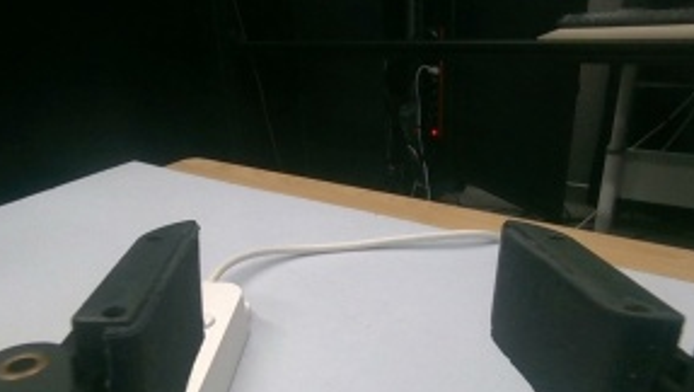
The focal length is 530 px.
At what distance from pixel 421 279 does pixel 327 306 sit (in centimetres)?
8.0

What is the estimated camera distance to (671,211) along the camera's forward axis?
1800 mm

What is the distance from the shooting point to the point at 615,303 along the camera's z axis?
0.242 feet

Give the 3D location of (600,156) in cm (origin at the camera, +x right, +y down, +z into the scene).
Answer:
(88.8, -13.8, 196.4)

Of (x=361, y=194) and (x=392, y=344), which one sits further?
(x=361, y=194)

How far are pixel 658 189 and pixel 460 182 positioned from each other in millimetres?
764

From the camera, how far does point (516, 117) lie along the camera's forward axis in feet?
6.780

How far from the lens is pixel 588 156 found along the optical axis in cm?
199.3

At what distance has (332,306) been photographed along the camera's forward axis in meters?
0.371

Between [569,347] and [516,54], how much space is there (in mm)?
1111

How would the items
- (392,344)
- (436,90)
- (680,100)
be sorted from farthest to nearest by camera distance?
(436,90)
(680,100)
(392,344)

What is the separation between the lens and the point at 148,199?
0.589 m

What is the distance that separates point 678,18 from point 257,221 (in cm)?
117.1

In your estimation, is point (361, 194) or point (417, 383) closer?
point (417, 383)

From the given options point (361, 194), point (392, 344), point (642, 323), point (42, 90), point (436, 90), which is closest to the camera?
point (642, 323)

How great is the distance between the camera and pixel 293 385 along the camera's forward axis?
0.960ft

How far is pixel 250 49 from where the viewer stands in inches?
55.47

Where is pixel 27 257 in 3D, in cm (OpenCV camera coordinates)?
(-29.3, 5.6, 45.0)

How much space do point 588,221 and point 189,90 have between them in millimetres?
1480

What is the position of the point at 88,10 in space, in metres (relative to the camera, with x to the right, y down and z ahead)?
(-0.511, -0.366, 1.006)

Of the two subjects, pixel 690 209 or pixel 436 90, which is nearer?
pixel 690 209

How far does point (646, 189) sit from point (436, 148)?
0.792 meters

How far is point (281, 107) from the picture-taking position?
1.551 metres
